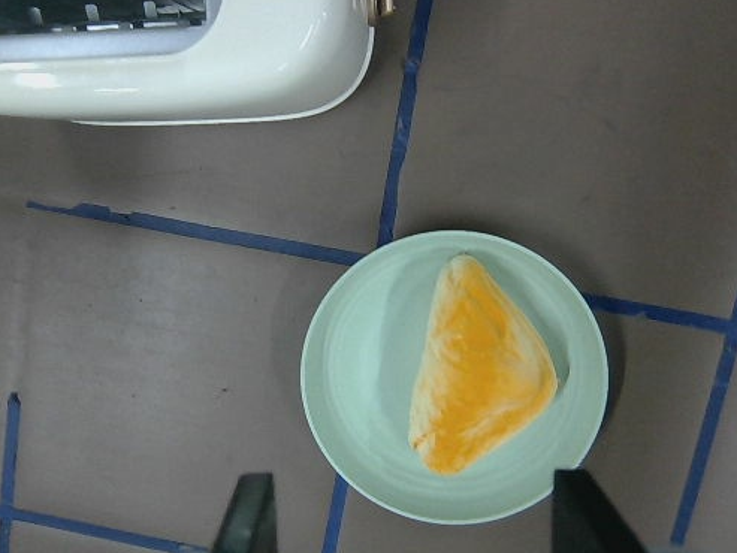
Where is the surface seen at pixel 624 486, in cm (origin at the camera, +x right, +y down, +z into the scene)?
(17.7, 14.5, 48.5)

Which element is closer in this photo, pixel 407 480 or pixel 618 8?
pixel 618 8

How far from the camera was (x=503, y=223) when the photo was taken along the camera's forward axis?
457 mm

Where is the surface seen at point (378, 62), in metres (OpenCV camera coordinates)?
(0.007, -0.139, 0.442)

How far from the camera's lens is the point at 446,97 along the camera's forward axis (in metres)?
0.444

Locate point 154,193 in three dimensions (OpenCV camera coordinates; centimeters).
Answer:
(-14.6, -5.7, 46.9)

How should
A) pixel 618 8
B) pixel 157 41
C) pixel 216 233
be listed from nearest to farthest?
pixel 157 41, pixel 618 8, pixel 216 233

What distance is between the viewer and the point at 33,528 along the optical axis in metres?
0.526

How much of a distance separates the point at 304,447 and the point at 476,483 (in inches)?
4.83

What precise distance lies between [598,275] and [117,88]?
0.318 metres

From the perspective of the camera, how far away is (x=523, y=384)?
433 millimetres

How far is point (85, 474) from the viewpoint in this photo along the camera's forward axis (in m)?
0.514

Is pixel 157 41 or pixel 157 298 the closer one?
pixel 157 41

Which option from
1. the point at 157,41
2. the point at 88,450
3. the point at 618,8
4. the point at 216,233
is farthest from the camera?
the point at 88,450

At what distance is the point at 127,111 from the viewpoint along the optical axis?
0.313 meters

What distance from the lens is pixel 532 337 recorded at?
0.444m

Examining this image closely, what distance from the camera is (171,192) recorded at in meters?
0.468

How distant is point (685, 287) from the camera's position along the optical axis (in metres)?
0.455

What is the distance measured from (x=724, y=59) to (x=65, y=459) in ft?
1.734

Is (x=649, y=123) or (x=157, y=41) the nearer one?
(x=157, y=41)

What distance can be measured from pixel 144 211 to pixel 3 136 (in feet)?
0.358

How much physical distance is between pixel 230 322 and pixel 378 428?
127 mm

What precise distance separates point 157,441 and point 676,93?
0.426 metres
